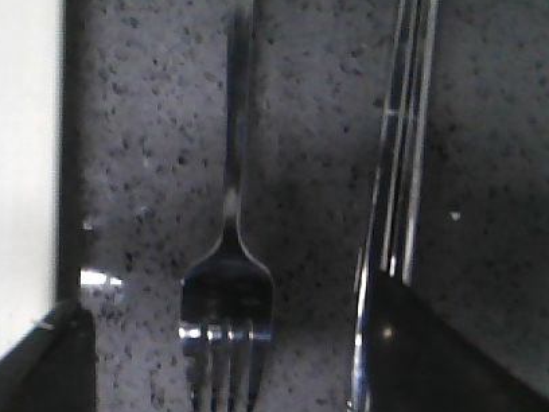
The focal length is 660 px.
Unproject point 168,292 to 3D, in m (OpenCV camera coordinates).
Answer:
(-0.029, 0.024, 0.182)

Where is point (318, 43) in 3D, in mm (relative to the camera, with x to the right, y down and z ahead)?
(12, -43, 176)

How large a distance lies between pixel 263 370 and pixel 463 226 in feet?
0.22

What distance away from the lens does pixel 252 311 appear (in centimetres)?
17.6

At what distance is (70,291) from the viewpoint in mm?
180

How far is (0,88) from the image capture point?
17.0cm

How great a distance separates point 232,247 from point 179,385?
4.2 cm

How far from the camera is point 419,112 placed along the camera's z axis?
18.0 cm

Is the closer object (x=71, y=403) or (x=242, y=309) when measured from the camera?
(x=71, y=403)

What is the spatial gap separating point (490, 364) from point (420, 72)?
104 millimetres

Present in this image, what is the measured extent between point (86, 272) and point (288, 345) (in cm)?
5.9

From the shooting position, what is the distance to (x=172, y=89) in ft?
0.57

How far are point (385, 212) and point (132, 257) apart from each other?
70 mm

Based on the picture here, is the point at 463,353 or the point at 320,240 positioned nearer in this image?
the point at 463,353

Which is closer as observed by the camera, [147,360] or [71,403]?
[71,403]

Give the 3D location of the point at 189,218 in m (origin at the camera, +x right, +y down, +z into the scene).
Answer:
(-0.023, 0.004, 0.180)

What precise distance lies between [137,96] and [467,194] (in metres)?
0.09

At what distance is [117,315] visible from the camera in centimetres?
18.2

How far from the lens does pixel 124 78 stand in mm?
174

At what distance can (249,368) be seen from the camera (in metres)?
0.18

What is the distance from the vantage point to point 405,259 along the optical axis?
0.18 m
